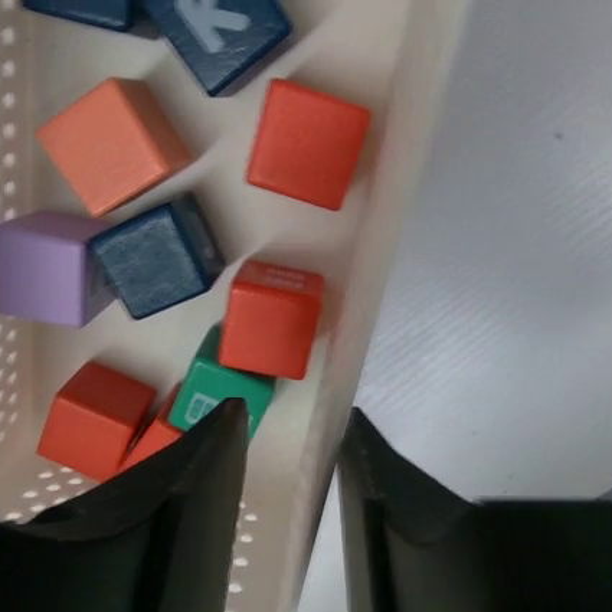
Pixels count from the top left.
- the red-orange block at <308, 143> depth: 0.156 metres
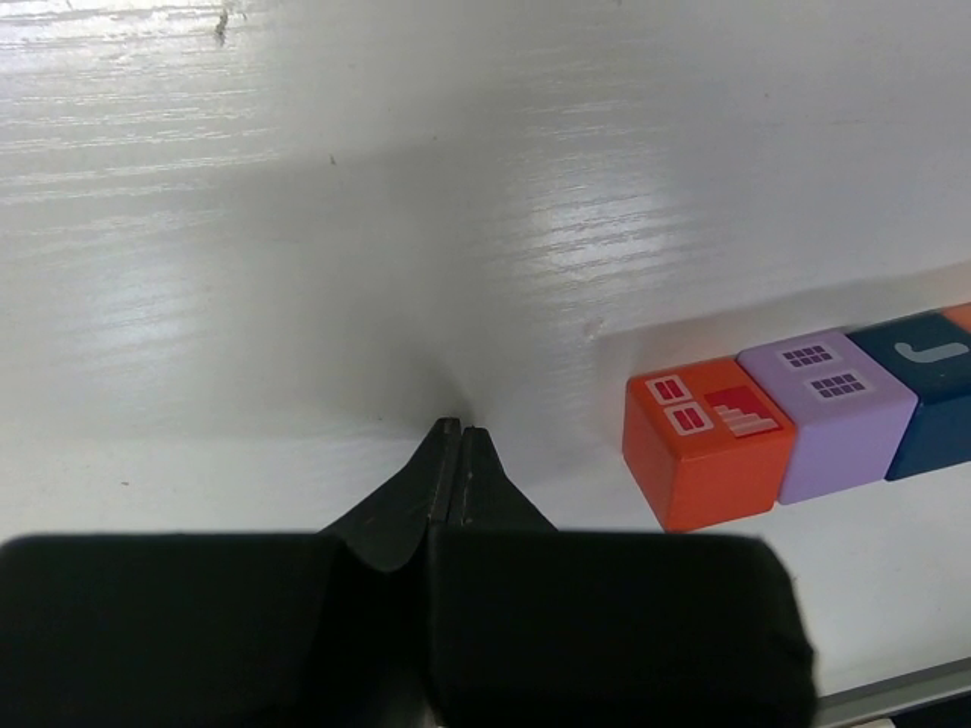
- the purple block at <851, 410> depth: 0.134 metres
